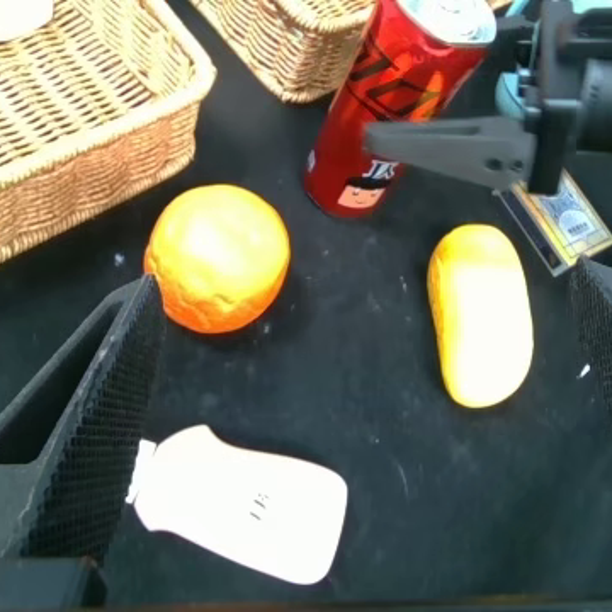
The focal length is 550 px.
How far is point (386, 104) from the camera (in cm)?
28.0
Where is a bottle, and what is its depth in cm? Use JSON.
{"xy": [242, 500], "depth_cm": 24.9}
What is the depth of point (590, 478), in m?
0.351
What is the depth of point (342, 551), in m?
0.282
